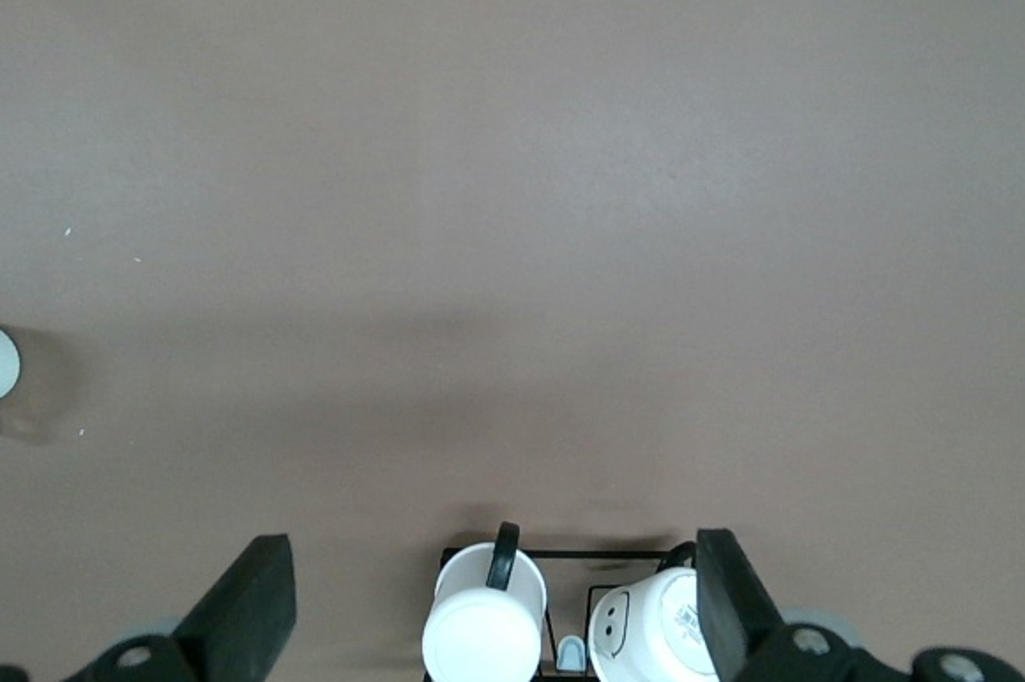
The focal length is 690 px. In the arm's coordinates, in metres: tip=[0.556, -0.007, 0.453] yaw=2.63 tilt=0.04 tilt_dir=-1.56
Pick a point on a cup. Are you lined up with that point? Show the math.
Cup: at (488, 610)
Where the gripper would land: (534, 317)
Error right in the image ≈ -0.034 m
Error up in the image ≈ -0.195 m
Image right, in the arm's axes = (cos(yaw), sin(yaw)) = (cos(2.63), sin(2.63)) = (-0.872, 0.490)
Image up, in the arm's axes = (-sin(yaw), cos(yaw)) = (-0.490, -0.872)
Move = error right * image right + error up * image up = -0.034 * (-0.872, 0.490) + (-0.195) * (-0.490, -0.872) = (0.125, 0.153) m
New position = tip + move = (0.556, -0.007) + (0.125, 0.153) = (0.681, 0.146) m
Length of the move = sqrt(0.125^2 + 0.153^2) = 0.198 m
Lined up (within 0.02 m)? 0.198 >= 0.02, so no
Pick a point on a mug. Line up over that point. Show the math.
Mug: at (649, 652)
Where the gripper would land: (534, 317)
Error right in the image ≈ 0.081 m
Error up in the image ≈ -0.224 m
Image right, in the arm's axes = (cos(yaw), sin(yaw)) = (cos(2.63), sin(2.63)) = (-0.872, 0.490)
Image up, in the arm's axes = (-sin(yaw), cos(yaw)) = (-0.490, -0.872)
Move = error right * image right + error up * image up = 0.081 * (-0.872, 0.490) + (-0.224) * (-0.490, -0.872) = (0.039, 0.235) m
New position = tip + move = (0.556, -0.007) + (0.039, 0.235) = (0.595, 0.228) m
Length of the move = sqrt(0.039^2 + 0.235^2) = 0.238 m
Already lined up (within 0.02 m)? 0.238 >= 0.02, so no
